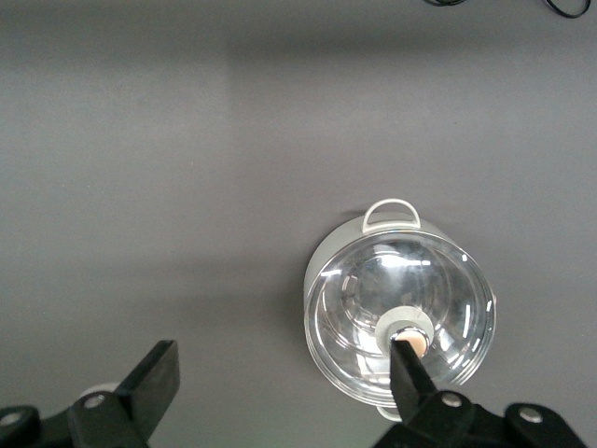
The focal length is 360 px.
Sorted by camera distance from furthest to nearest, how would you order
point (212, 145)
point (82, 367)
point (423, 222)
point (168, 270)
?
1. point (82, 367)
2. point (168, 270)
3. point (212, 145)
4. point (423, 222)

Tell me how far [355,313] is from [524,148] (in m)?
0.355

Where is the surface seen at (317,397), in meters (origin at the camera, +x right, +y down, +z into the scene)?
(0.028, 0.299, 0.625)

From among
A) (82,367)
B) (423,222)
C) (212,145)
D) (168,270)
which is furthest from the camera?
(82,367)

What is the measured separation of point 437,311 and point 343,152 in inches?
10.62

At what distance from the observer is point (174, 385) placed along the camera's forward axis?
148mm

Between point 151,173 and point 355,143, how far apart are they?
0.320 metres

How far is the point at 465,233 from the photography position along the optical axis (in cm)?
56.4

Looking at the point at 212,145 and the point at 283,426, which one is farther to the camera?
the point at 283,426

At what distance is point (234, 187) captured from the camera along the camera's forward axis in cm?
56.3

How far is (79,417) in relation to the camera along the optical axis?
0.329 feet

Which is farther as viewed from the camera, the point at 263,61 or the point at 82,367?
the point at 82,367

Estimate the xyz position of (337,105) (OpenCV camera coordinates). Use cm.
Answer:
(5.3, -17.7, 53.5)

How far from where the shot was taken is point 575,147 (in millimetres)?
533

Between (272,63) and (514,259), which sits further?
(514,259)

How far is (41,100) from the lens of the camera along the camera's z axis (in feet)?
1.800

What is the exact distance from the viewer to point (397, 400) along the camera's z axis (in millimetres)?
137

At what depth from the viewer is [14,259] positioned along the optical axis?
1.960 ft

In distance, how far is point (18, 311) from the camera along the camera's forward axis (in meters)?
0.614

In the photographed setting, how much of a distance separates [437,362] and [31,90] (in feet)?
2.344

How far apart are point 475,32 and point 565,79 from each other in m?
0.149

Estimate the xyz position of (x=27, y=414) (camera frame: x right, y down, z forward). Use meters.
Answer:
(-0.077, 0.053, 0.101)

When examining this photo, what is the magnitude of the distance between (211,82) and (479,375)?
2.113 ft
